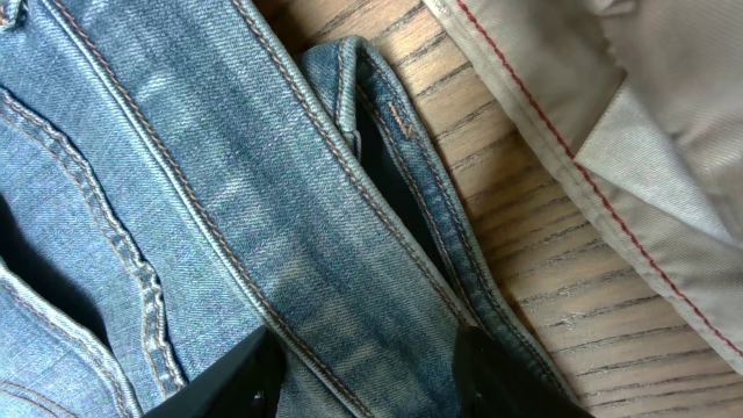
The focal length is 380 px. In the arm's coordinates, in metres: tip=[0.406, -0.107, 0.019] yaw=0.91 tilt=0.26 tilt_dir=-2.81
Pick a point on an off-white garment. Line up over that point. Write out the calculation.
Off-white garment: at (635, 138)
Going straight down, the gripper lands at: (367, 345)
Offset right in the image ≈ 0.053 m
Offset up in the image ≈ 0.053 m
Image right, in the arm's axes = (cos(yaw), sin(yaw)) = (cos(0.91), sin(0.91)) = (0.614, 0.790)
Image up, in the arm's axes = (-sin(yaw), cos(yaw)) = (-0.790, 0.614)
Move = offset right × image right + offset up × image up = 0.053 × (0.614, 0.790) + 0.053 × (-0.790, 0.614) = (-0.009, 0.074) m
Goal = tip + move = (0.406, -0.107) + (-0.009, 0.074) = (0.397, -0.033) m
Length of the move = √((-0.009)² + 0.074²) = 0.075 m
Lined up to begin with (within 0.02 m)? 0.075 ≥ 0.02, so no
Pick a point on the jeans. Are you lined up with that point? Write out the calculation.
Jeans: at (230, 202)
Going straight down, the gripper lands at: (367, 345)
Offset right in the image ≈ -0.033 m
Offset up in the image ≈ 0.036 m
Image right, in the arm's axes = (cos(yaw), sin(yaw)) = (cos(0.91), sin(0.91)) = (0.614, 0.790)
Image up, in the arm's axes = (-sin(yaw), cos(yaw)) = (-0.790, 0.614)
Move = offset right × image right + offset up × image up = -0.033 × (0.614, 0.790) + 0.036 × (-0.790, 0.614) = (-0.049, -0.004) m
Goal = tip + move = (0.406, -0.107) + (-0.049, -0.004) = (0.357, -0.111) m
Length of the move = √((-0.049)² + (-0.004)²) = 0.049 m
Lined up (within 0.02 m)? 0.049 ≥ 0.02, so no
